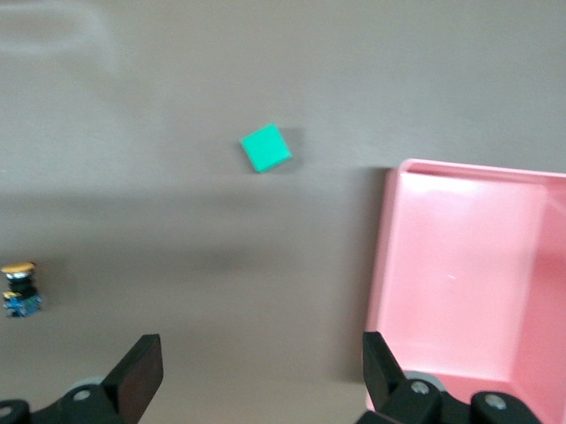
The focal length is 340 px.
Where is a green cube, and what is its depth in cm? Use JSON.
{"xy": [266, 147], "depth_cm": 44.2}
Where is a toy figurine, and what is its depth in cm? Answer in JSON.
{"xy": [19, 290], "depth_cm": 51.3}
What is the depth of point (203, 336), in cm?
53.9
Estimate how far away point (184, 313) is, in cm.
53.6
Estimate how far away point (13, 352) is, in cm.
56.3
